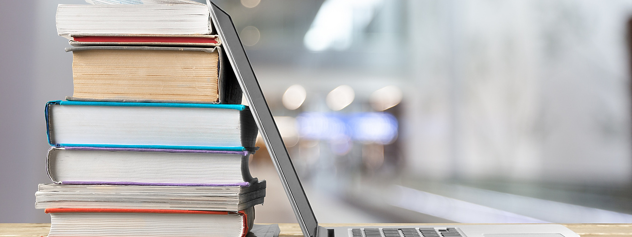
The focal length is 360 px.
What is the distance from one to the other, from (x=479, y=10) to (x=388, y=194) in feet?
4.96

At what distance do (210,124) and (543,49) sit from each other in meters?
2.24

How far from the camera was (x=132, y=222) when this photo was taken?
0.49 metres

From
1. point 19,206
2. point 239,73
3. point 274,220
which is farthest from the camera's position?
point 274,220

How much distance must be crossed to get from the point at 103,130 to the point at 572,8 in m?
2.48

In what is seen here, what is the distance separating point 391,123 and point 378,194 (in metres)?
0.57

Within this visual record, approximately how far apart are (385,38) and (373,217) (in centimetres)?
157

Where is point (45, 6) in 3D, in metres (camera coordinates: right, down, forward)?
(-0.78, -0.32, 1.05)

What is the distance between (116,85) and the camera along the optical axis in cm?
50

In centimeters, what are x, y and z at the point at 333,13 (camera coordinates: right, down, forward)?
(12, -76, 264)

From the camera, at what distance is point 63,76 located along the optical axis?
1036 mm

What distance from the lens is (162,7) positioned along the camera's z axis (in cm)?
49

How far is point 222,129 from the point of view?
48cm

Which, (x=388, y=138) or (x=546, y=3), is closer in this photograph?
(x=546, y=3)

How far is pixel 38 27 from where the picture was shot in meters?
1.05

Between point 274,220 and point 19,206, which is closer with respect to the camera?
point 19,206

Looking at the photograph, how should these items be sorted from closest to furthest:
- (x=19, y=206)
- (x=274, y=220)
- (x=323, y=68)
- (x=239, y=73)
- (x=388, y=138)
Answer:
(x=239, y=73)
(x=19, y=206)
(x=274, y=220)
(x=323, y=68)
(x=388, y=138)

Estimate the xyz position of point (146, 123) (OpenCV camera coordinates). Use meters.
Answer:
(-0.22, 0.01, 0.48)

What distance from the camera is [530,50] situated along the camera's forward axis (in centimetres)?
218

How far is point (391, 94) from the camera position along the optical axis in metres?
2.70

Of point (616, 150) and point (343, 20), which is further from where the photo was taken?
point (343, 20)

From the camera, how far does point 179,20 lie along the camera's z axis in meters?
0.49

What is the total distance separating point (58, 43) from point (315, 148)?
1.97 m
